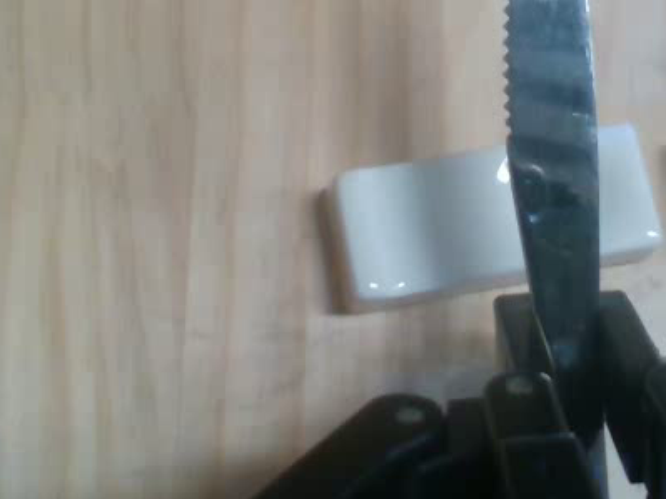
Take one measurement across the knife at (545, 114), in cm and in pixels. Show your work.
True span: about 1.4 cm
Edge pixels: (508, 116), (595, 112)
Apparent span = sqrt((595 - 508)^2 + (116 - 112)^2) = 87 px
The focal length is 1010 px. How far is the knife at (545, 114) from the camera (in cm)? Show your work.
Depth = focal length * true span / apparent span = 1010 * 1.4 / 87 = 16.3 cm
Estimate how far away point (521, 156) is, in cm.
16.9
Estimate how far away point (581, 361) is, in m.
0.17
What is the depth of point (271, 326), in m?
0.24
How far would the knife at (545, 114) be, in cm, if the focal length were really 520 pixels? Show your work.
Depth = focal length * true span / apparent span = 520 * 1.4 / 87 = 8.4 cm
